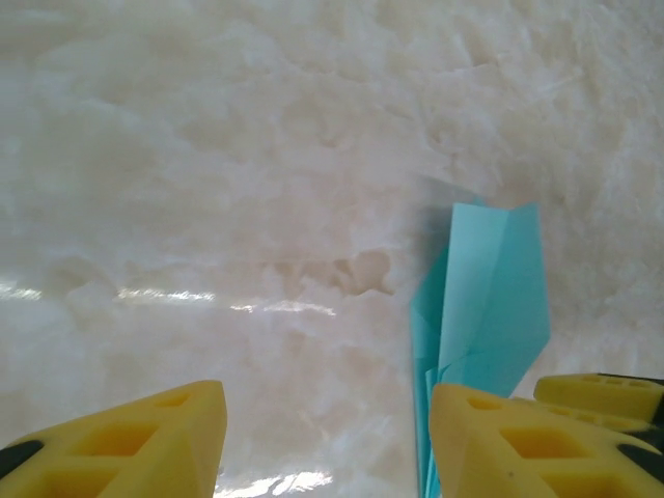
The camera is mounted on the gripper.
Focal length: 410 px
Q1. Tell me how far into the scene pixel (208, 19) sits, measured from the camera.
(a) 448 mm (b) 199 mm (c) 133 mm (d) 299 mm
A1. (b) 199 mm

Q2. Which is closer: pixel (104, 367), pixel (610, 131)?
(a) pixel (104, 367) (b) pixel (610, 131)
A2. (a) pixel (104, 367)

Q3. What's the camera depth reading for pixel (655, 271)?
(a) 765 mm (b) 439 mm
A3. (b) 439 mm

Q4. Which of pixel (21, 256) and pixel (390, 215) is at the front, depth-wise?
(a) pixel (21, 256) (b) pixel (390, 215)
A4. (a) pixel (21, 256)

